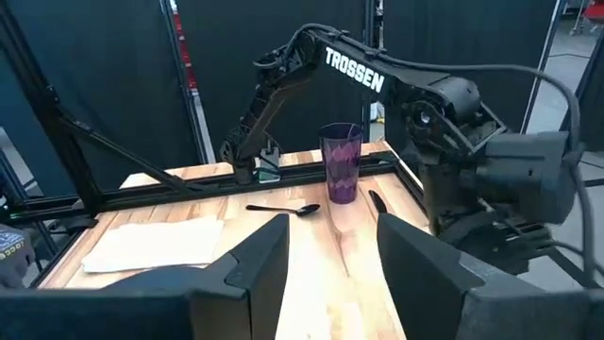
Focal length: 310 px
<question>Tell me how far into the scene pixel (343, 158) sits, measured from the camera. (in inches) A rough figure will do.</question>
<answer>24</answer>
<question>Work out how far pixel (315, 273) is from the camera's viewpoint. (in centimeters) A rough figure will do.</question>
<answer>50</answer>
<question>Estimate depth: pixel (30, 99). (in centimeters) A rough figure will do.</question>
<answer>58</answer>
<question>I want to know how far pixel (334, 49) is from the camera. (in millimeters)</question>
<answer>380</answer>
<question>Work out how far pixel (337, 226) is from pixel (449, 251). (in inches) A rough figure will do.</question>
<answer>21</answer>
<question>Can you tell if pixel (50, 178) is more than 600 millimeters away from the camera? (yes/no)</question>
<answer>yes</answer>
